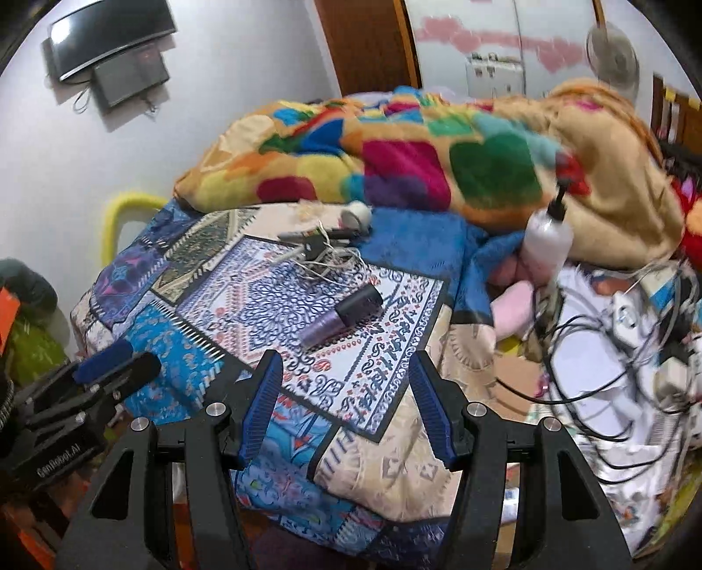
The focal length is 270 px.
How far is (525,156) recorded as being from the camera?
30.0 centimetres

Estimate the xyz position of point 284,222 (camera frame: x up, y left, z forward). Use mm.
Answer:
(110, 92, 417)

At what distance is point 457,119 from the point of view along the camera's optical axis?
1.280 ft

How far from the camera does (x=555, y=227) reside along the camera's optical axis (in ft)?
0.824

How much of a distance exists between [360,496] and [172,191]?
5.134ft

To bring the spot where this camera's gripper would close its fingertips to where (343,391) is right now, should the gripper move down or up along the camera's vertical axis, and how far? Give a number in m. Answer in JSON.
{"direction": "down", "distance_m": 0.050}

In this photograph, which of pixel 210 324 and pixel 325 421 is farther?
pixel 210 324

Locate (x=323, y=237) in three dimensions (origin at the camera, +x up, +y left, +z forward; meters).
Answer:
(0.064, 0.024, 0.326)

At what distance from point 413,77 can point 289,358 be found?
210.5cm

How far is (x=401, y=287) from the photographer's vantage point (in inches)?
10.92

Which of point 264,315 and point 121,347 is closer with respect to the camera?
point 121,347

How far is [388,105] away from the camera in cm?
76.7

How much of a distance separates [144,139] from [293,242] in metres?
1.299

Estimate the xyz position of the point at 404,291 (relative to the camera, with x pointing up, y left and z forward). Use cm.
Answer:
(-0.1, -6.3, 27.3)

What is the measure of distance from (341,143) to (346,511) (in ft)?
1.855

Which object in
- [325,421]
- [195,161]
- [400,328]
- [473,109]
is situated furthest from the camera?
[195,161]

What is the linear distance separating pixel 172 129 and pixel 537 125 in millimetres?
1595

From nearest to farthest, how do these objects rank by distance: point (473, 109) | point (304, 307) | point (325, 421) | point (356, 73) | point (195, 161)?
point (325, 421)
point (304, 307)
point (473, 109)
point (195, 161)
point (356, 73)

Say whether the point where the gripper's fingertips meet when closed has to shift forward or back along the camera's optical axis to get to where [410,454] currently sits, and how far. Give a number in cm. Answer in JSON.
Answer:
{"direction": "forward", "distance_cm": 4.7}

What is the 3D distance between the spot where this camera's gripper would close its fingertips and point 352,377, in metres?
0.106

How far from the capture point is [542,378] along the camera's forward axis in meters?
0.234

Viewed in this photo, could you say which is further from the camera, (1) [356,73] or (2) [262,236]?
(1) [356,73]

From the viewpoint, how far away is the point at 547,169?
31.0 cm

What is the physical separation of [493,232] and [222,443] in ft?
1.341

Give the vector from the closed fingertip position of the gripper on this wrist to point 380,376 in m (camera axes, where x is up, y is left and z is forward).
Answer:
(-0.037, -0.031, 0.092)

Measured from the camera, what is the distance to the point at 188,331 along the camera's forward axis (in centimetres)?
31.6

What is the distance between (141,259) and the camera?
446 mm
